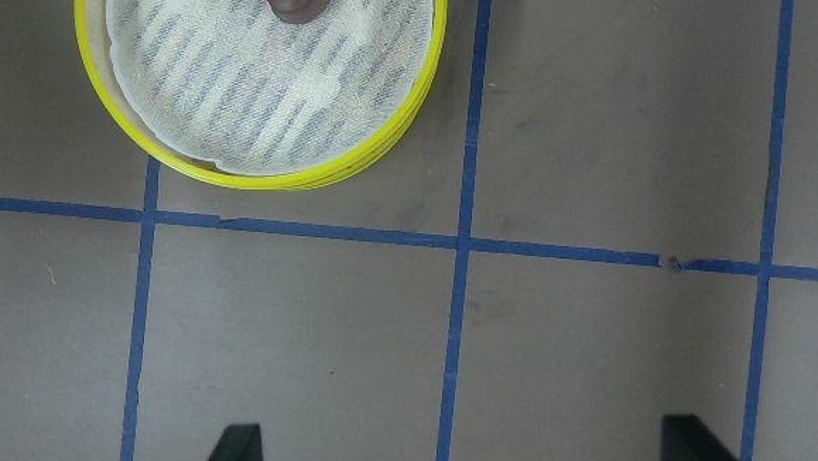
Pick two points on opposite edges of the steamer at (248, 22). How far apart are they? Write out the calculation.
Actual span ≈ 21.9 cm
Opposite edges: (75, 22), (445, 22)
Apparent span = 445 − 75 = 370 px
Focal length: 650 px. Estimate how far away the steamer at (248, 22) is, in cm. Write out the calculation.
Depth = focal length × actual span ÷ apparent span = 650 × 21.9 ÷ 370 = 38.5 cm
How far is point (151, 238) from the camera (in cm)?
50.2
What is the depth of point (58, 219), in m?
0.501
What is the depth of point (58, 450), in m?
0.503
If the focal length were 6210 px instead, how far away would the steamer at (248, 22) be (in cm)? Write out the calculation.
Depth = focal length × actual span ÷ apparent span = 6210 × 21.9 ÷ 370 = 367.6 cm
